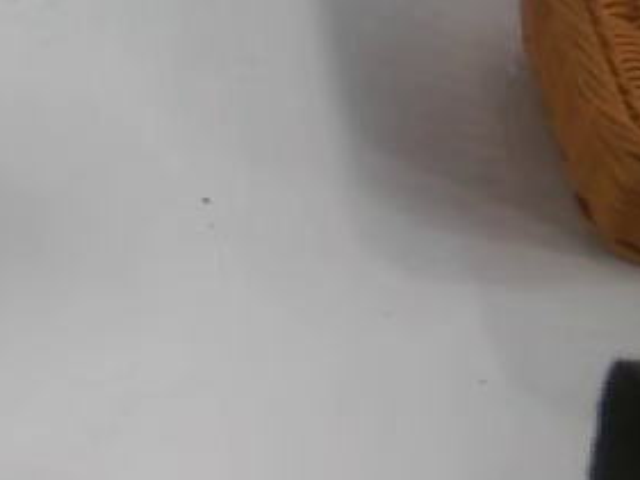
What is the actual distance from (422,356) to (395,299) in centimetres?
2.5

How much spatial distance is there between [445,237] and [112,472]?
0.159 meters

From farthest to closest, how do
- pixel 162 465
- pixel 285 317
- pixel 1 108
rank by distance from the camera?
pixel 1 108
pixel 285 317
pixel 162 465

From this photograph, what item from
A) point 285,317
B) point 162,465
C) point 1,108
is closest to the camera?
point 162,465

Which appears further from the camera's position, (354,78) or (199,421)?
(354,78)

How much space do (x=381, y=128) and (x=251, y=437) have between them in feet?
0.510

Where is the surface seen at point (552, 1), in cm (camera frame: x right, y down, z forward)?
(8.5, -8.9, 44.1)

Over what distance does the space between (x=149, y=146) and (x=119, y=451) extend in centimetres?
13.5

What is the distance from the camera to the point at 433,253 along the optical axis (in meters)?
0.451

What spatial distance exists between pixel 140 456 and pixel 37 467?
0.033 m

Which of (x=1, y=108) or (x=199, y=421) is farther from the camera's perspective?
(x=1, y=108)

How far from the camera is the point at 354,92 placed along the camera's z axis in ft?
1.637

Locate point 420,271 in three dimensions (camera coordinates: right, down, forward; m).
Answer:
(0.037, 0.012, 0.445)

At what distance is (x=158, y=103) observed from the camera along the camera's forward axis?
480 mm

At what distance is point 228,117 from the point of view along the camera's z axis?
0.481m

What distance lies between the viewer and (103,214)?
440 millimetres

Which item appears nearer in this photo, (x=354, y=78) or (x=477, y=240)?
(x=477, y=240)

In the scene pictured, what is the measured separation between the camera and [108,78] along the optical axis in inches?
19.08

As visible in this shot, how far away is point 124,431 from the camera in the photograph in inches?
15.19

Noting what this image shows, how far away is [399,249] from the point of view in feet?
1.475

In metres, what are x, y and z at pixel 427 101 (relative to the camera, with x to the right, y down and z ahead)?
(0.045, -0.059, 0.502)

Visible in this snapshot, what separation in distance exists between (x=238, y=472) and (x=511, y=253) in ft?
0.465

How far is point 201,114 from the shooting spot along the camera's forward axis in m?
0.480
